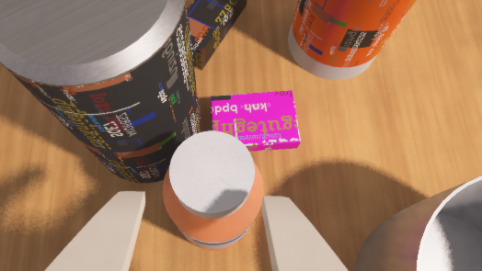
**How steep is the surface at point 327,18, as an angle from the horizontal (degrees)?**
about 90°

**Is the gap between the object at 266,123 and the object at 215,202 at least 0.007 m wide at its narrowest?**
yes

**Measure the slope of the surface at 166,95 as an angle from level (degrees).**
about 90°

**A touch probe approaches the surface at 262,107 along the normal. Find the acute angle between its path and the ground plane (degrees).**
about 90°

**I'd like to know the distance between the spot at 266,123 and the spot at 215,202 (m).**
about 0.103 m

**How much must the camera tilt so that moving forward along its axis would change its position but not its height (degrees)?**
about 68°

